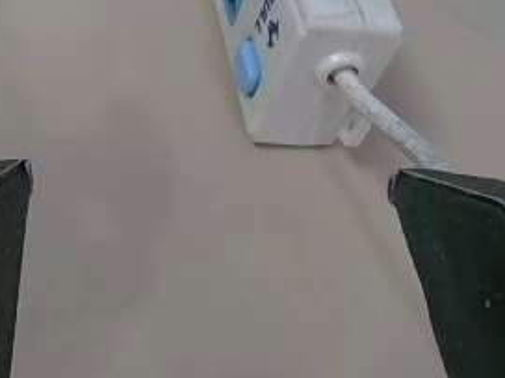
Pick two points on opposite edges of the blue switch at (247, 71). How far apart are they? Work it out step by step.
True size ≈ 1.8 cm
Edges: (247, 39), (247, 95)
Apparent size = 95 − 39 = 56 px
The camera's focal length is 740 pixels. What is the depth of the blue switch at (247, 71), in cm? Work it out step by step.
Distance from the camera = focal length × true size ÷ apparent size = 740 × 1.8 ÷ 56 = 23.8 cm
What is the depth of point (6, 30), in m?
0.260
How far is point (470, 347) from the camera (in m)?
0.083
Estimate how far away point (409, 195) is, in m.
0.101
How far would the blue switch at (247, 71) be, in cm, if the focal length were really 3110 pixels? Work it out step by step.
Distance from the camera = focal length × true size ÷ apparent size = 3110 × 1.8 ÷ 56 = 100.0 cm
